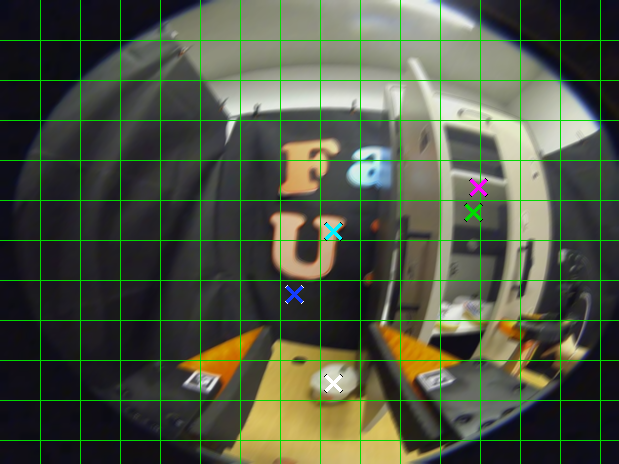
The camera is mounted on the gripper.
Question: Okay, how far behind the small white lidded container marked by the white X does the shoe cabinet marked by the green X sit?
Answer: 0.179 m

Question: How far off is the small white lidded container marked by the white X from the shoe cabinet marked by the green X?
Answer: 0.828 m

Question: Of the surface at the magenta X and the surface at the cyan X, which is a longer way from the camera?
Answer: the surface at the cyan X

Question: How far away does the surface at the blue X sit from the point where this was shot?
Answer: 0.874 m

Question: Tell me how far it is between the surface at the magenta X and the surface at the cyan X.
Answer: 0.594 m

